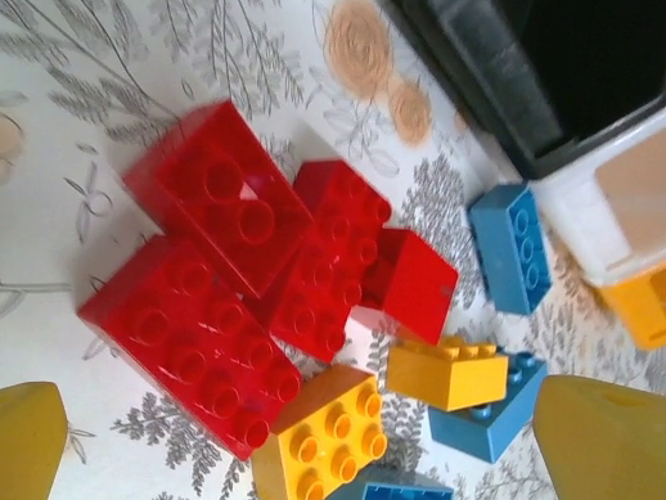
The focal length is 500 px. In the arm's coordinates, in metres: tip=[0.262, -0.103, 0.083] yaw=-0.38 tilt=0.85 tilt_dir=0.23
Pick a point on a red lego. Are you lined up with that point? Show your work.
Red lego: pixel (184, 327)
Spot straight below the gripper: (176, 355)
Gap right in the picture ≈ 0.004 m
Gap up in the picture ≈ 0.006 m
Picture right, in the arm's axes = (cos(yaw), sin(yaw)) = (cos(-0.38), sin(-0.38)) = (0.929, -0.371)
Picture up, in the arm's axes = (-sin(yaw), cos(yaw)) = (0.371, 0.929)
Move = gap right · picture right + gap up · picture up = 0.004 · (0.929, -0.371) + 0.006 · (0.371, 0.929) = (0.006, 0.004) m
Target = tip + move = (0.262, -0.103) + (0.006, 0.004) = (0.268, -0.099) m
Distance to move = √(0.006² + 0.004²) = 0.007 m
Lined up (within 0.02 m)? 0.007 < 0.02, so yes
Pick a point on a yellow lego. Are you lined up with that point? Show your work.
Yellow lego: pixel (327, 435)
Spot straight below the gripper: (176, 355)
Gap right in the picture ≈ 0.059 m
Gap up in the picture ≈ -0.039 m
Picture right, in the arm's axes = (cos(yaw), sin(yaw)) = (cos(-0.38), sin(-0.38)) = (0.929, -0.371)
Picture up, in the arm's axes = (-sin(yaw), cos(yaw)) = (0.371, 0.929)
Move = gap right · picture right + gap up · picture up = 0.059 · (0.929, -0.371) + (-0.039) · (0.371, 0.929) = (0.040, -0.058) m
Target = tip + move = (0.262, -0.103) + (0.040, -0.058) = (0.302, -0.161) m
Distance to move = √(0.040² + (-0.058)²) = 0.070 m
Lined up (within 0.02 m)? 0.070 ≥ 0.02, so no
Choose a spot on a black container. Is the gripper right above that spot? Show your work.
Black container: pixel (544, 14)
Spot straight below the gripper: (176, 355)
Gap right in the picture ≈ 0.243 m
Gap up in the picture ≈ 0.150 m
Picture right, in the arm's axes = (cos(yaw), sin(yaw)) = (cos(-0.38), sin(-0.38)) = (0.929, -0.371)
Picture up, in the arm's axes = (-sin(yaw), cos(yaw)) = (0.371, 0.929)
Move = gap right · picture right + gap up · picture up = 0.243 · (0.929, -0.371) + 0.150 · (0.371, 0.929) = (0.281, 0.049) m
Target = tip + move = (0.262, -0.103) + (0.281, 0.049) = (0.543, -0.054) m
Distance to move = √(0.281² + 0.049²) = 0.285 m
Lined up (within 0.02 m)? 0.285 ≥ 0.02, so no
